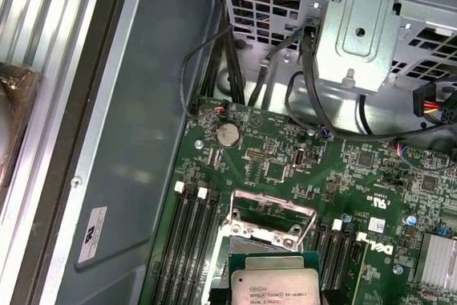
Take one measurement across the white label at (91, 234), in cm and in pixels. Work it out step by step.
Physical span ≈ 3.0 cm
Opposite edges: (85, 260), (99, 207)
Span in pixels = √((99 − 85)² + (260 − 207)²) = 55 px
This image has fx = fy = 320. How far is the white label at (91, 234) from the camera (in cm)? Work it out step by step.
Distance = focal length × physical span / span in pixels = 320 × 3.0 / 55 = 17.5 cm
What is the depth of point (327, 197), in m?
0.278
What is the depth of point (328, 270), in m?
0.271
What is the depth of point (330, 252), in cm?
27.0
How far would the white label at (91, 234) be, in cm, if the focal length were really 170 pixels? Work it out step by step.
Distance = focal length × physical span / span in pixels = 170 × 3.0 / 55 = 9.3 cm
